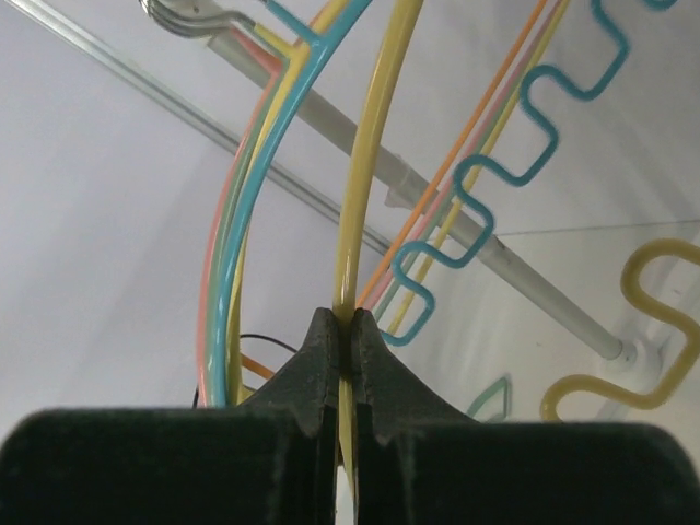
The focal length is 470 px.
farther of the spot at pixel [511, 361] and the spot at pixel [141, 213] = spot at pixel [141, 213]
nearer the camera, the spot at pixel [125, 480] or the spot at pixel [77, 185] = spot at pixel [125, 480]
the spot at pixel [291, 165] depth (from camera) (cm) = 96
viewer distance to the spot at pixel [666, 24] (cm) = 36
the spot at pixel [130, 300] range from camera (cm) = 86
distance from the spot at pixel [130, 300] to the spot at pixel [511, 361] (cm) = 66
